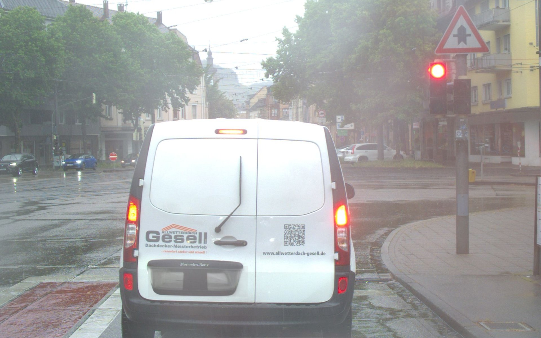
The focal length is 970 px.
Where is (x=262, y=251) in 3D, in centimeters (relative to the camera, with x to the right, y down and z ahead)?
(-5, 60, 682)

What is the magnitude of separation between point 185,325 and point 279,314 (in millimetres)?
668

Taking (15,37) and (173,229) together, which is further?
(15,37)

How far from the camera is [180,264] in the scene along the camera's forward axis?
685 cm

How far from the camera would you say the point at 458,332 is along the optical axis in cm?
839

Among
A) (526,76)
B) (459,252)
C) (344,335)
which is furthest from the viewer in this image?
(459,252)

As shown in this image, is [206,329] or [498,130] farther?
[498,130]

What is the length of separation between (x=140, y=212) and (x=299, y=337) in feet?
4.76

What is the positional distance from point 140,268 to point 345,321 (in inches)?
59.4

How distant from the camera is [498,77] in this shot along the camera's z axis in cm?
1175

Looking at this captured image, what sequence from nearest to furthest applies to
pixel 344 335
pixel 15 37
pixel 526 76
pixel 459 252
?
pixel 344 335 < pixel 526 76 < pixel 459 252 < pixel 15 37

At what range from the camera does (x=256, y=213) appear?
22.4 feet

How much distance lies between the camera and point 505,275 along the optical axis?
12.3 metres

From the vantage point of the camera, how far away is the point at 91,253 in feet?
22.4

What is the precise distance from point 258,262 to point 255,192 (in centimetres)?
49

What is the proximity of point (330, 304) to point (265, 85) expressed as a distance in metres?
1.61

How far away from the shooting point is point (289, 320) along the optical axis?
6.80 m

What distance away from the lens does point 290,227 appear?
682cm

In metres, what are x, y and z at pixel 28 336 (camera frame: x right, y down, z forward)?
(-2.02, 1.43, 8.12)

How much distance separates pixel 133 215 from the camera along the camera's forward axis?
6.95 meters

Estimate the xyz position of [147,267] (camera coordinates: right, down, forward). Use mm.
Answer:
(-867, 726, 6904)

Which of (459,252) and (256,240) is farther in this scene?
(459,252)

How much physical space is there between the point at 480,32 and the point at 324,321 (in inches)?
349
